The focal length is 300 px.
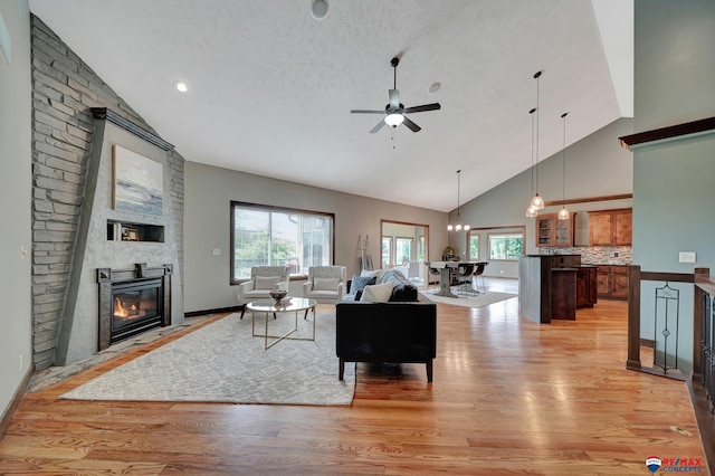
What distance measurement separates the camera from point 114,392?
256 centimetres

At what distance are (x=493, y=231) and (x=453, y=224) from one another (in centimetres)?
150

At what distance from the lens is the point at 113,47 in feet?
10.7

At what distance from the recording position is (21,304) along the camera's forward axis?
2613 millimetres

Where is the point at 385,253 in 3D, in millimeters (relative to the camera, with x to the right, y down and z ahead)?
(943, 499, 9781)

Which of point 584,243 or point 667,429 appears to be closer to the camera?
point 667,429

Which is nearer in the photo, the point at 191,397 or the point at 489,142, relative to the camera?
the point at 191,397

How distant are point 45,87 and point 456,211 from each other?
11.1 meters

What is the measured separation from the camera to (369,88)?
166 inches

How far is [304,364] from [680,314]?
419 cm

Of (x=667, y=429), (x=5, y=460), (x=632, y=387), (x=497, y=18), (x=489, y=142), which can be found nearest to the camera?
(x=5, y=460)

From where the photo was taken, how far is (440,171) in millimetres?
7918

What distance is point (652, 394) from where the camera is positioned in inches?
102

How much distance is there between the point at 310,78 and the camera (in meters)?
3.92

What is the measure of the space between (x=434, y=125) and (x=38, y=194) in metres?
5.61

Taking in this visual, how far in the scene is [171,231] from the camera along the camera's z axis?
188 inches

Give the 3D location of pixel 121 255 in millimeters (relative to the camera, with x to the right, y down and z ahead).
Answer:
(-3116, 228, 3895)

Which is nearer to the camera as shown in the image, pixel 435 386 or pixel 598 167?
pixel 435 386

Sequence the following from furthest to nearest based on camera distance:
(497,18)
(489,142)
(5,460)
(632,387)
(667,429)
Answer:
(489,142)
(497,18)
(632,387)
(667,429)
(5,460)

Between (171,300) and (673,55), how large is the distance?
7371 millimetres

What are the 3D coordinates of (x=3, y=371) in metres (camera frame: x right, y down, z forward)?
(-2.56, 0.96, 2.13)

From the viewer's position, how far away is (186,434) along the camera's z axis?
201 cm

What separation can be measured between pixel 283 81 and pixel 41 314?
12.3 feet
